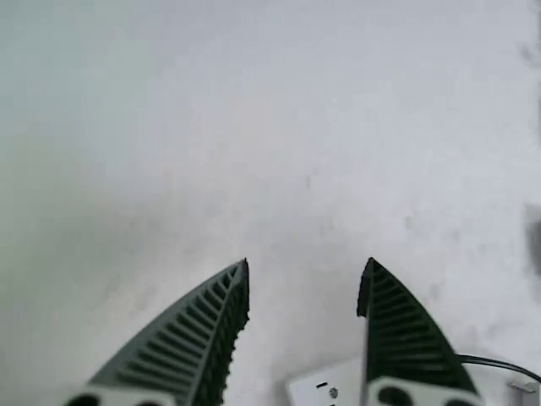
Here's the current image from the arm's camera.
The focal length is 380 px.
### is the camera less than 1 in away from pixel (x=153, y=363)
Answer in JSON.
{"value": false}

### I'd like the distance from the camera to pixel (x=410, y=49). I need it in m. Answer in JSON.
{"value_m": 0.262}

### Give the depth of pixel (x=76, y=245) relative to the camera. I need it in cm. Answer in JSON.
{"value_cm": 23.9}

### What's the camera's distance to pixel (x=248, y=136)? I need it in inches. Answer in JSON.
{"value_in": 10.0}

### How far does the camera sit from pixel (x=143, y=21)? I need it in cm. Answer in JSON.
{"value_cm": 27.4}

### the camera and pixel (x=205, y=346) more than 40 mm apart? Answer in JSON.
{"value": true}

